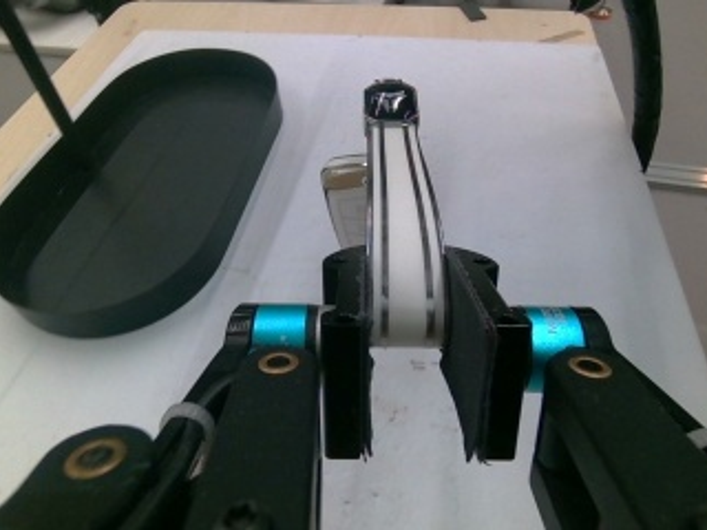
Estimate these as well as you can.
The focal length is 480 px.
tray in view ... Yes
